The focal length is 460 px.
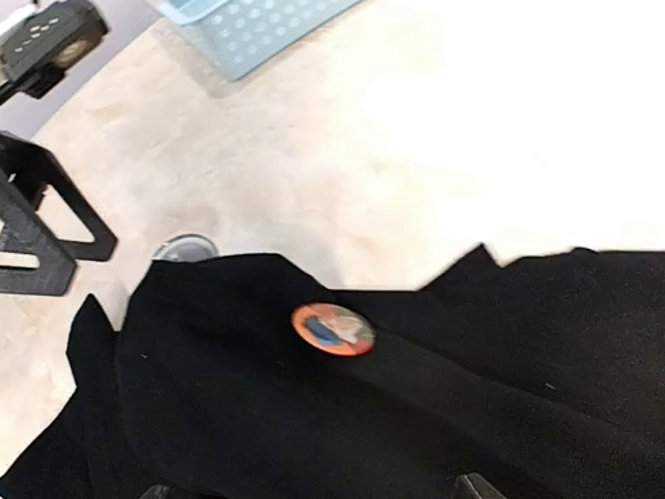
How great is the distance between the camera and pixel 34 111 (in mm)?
462

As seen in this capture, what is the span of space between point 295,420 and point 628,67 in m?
0.358

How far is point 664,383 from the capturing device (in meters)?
0.199

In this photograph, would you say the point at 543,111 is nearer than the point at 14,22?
No

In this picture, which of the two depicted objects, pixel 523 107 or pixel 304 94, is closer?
pixel 523 107

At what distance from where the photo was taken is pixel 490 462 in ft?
0.653

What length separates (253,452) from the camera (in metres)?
0.208

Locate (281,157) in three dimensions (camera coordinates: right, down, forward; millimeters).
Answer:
(-37, -68, 332)

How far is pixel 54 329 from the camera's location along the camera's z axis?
31.8 centimetres

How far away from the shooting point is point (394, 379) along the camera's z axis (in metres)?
0.229

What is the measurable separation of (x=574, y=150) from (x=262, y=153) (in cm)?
22.7

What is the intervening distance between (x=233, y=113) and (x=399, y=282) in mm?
206

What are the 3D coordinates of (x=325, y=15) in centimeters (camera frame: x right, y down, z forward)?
(-0.4, -21.5, 38.2)

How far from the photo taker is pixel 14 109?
442mm

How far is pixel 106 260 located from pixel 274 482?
15.3 centimetres

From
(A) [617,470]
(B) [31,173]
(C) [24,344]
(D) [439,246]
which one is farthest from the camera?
(C) [24,344]

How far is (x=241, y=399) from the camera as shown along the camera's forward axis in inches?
8.52

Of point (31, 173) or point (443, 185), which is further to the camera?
point (443, 185)

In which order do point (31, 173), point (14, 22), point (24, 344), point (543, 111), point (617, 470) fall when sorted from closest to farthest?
point (14, 22) → point (617, 470) → point (31, 173) → point (543, 111) → point (24, 344)

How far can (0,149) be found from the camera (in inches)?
6.99

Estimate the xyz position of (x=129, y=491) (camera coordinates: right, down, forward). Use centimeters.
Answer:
(-12.2, 14.7, 23.0)

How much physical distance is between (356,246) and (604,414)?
0.177m

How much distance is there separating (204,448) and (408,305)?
137 mm
